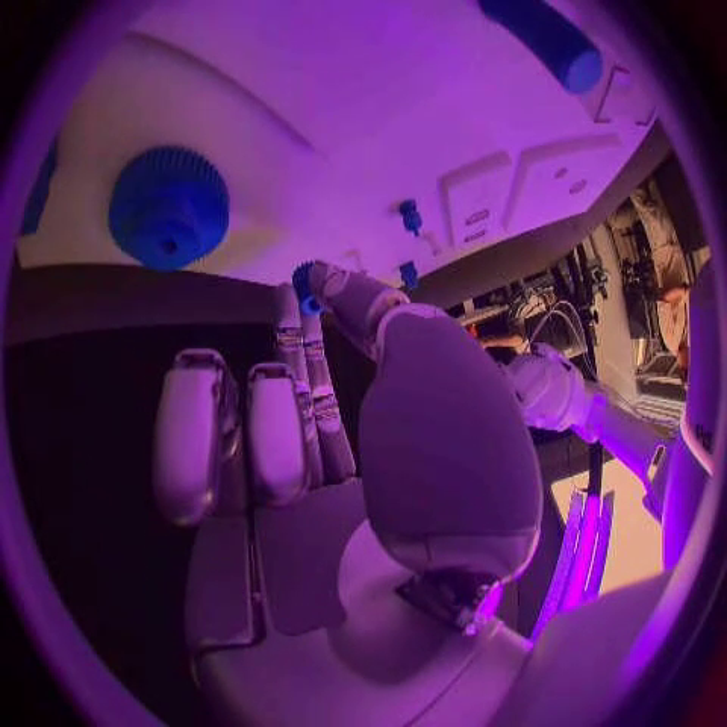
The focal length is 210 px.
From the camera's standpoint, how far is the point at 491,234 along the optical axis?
7.40 inches

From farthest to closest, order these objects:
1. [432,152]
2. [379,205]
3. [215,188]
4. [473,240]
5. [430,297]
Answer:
[430,297], [473,240], [379,205], [432,152], [215,188]

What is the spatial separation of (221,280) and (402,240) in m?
0.164

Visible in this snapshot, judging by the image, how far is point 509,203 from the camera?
13.4 centimetres

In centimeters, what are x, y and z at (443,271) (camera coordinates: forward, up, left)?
(29.2, 11.7, -13.4)

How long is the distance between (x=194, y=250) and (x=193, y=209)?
0.066 feet

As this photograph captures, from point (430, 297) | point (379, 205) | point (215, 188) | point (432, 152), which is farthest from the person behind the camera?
point (430, 297)

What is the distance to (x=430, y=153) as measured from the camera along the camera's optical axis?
0.291ft

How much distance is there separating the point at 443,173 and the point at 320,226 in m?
0.089

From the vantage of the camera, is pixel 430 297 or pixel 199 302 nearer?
pixel 199 302

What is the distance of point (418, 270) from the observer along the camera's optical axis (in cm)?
25.8

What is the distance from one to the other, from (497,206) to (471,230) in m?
0.035

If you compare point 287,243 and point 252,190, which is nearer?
point 252,190

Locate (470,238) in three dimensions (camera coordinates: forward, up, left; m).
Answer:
(0.183, 0.108, -0.120)

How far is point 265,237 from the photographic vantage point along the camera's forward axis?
0.120 metres

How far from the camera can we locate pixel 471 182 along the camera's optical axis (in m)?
0.106

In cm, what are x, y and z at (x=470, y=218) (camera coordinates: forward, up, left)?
(14.9, 10.4, -10.1)

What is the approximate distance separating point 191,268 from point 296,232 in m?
0.082

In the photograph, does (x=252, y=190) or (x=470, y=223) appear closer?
(x=252, y=190)

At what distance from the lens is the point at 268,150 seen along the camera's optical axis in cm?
6.7

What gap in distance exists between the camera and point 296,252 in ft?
0.485

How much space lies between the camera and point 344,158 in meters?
0.083

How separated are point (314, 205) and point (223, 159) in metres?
0.059
